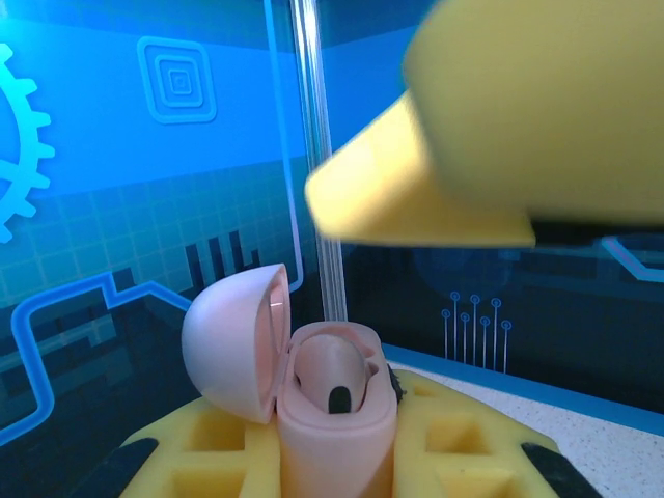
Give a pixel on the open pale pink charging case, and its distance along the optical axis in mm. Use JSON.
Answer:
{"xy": [332, 414], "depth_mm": 67}

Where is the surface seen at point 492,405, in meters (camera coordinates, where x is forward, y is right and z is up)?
(0.641, 0.256, -0.250)

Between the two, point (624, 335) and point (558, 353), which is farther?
point (558, 353)

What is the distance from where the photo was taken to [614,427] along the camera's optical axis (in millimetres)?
568

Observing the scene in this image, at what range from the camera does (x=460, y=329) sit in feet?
2.498

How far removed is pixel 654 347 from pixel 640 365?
1.47 inches

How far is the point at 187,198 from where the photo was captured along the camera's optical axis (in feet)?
2.011

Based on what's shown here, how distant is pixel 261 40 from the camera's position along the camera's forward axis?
703 millimetres

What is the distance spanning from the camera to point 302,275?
2.759 feet

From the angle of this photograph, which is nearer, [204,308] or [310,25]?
[204,308]

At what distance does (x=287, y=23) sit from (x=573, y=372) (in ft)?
2.589

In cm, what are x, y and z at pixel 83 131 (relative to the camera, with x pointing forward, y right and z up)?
(49.3, -30.6, 14.4)

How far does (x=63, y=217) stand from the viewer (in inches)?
18.99

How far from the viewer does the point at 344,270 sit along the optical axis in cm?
89.0

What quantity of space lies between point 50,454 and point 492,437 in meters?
0.604

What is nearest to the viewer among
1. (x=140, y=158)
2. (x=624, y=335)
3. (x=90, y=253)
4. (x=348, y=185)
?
(x=348, y=185)

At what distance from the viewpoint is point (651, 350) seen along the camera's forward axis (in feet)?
1.923

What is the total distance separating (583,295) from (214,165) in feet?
2.013
